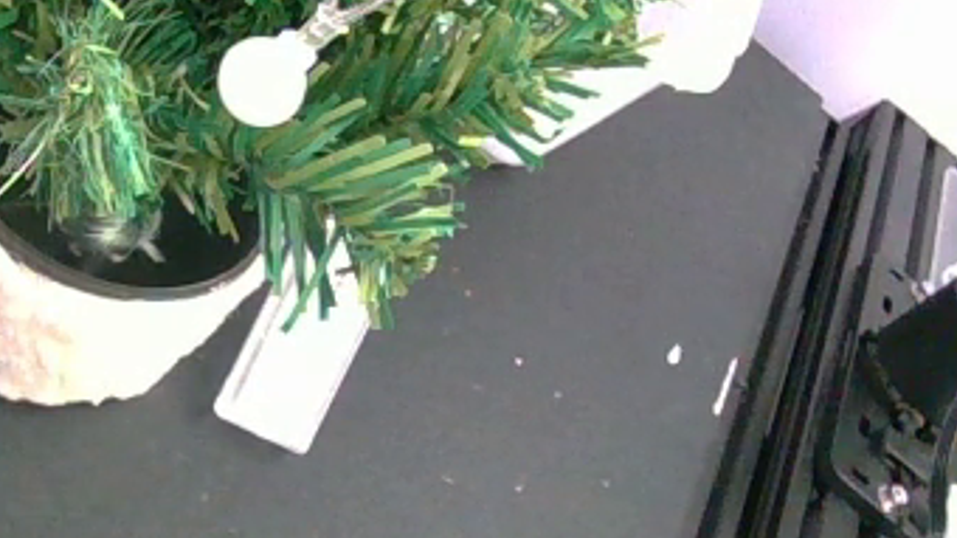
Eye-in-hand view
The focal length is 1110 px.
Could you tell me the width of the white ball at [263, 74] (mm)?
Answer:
15mm
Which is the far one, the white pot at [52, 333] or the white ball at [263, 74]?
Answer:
the white pot
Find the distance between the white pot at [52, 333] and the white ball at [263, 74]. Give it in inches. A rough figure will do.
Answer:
5in
